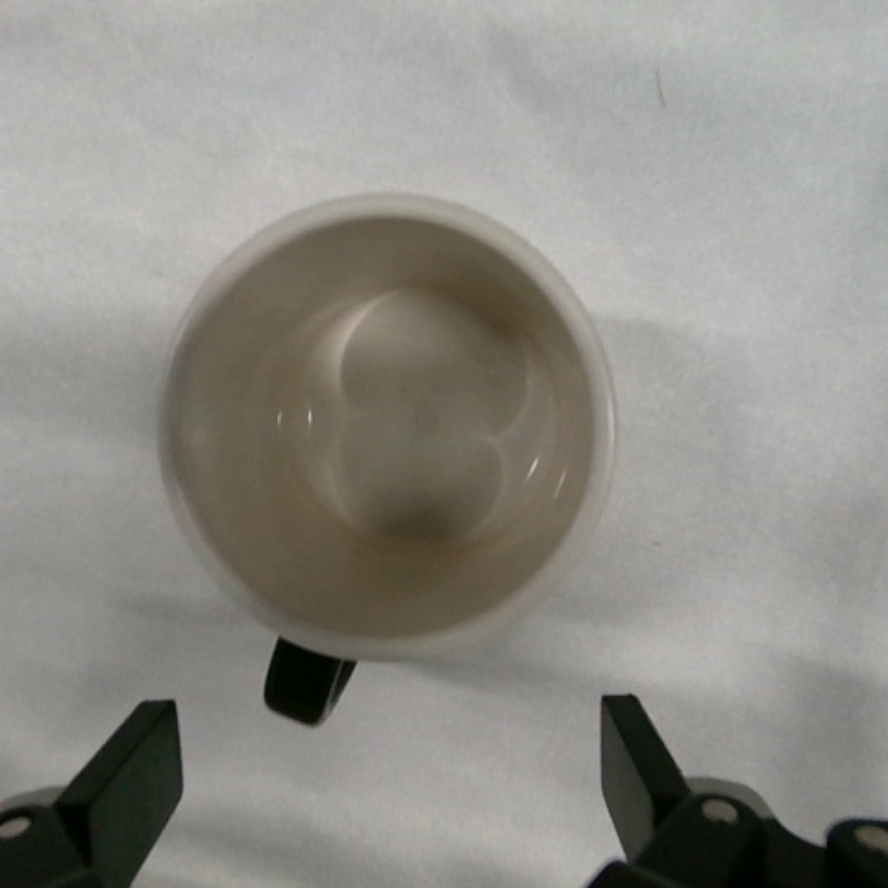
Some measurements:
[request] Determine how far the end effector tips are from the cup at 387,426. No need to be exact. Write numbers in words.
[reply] ninety-two millimetres
